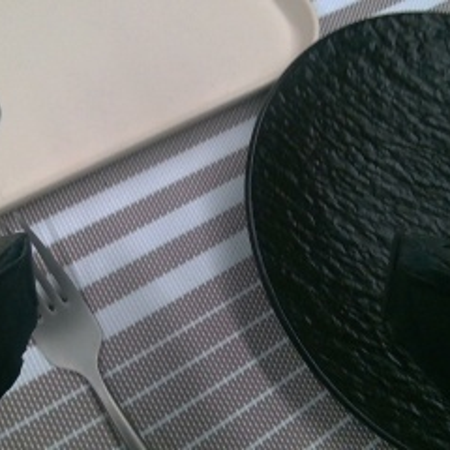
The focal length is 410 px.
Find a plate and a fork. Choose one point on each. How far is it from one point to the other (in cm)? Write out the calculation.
Plate: pixel (413, 135), depth ≈ 19.4 cm
Fork: pixel (68, 332), depth ≈ 15.8 cm
Gap in the image plane ≈ 17.7 cm
Depth gap = 19.4 - 15.8 = 3.6 cm
Total distance = sqrt(gap in the image plane^2 + depth gap^2) = sqrt(17.7^2 + 3.6^2) = 18.1 cm
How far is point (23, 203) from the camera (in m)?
0.169
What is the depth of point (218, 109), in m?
0.187
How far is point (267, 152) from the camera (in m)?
0.170
